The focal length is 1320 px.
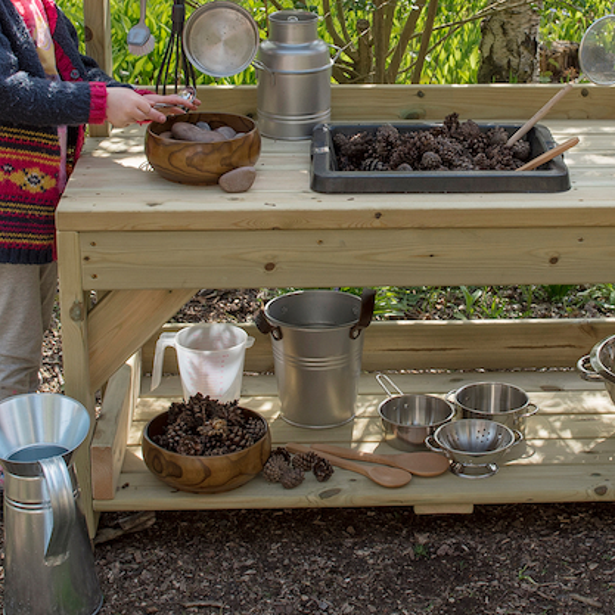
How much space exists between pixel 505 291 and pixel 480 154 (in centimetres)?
134

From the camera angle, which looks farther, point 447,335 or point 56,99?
point 447,335

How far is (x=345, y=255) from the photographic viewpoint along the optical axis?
2.80 meters

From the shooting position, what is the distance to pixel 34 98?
110 inches

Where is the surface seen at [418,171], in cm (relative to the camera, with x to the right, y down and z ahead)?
(24, -30, 288)

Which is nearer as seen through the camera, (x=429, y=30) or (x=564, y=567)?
(x=564, y=567)

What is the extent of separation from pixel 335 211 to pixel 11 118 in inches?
28.3

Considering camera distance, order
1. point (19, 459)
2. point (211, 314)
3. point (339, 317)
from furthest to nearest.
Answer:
1. point (211, 314)
2. point (339, 317)
3. point (19, 459)

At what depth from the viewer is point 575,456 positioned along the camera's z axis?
10.4ft

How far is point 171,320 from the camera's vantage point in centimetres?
404

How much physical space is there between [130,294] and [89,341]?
5.3 inches

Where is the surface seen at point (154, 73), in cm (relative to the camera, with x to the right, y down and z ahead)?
(-54, -83, 469)

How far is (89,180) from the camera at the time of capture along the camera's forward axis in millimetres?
2947

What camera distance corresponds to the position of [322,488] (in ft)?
9.96

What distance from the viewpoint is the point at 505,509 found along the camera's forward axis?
3.21 meters

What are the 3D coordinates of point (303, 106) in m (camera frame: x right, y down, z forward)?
(-0.01, -0.50, 3.27)

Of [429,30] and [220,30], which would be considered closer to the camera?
[220,30]

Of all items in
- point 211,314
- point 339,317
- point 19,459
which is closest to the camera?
point 19,459

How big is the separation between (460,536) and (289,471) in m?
0.43

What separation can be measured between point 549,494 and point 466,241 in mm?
640

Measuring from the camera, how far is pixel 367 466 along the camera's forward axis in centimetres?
310

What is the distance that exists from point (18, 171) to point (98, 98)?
27cm

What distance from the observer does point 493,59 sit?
4.56 m
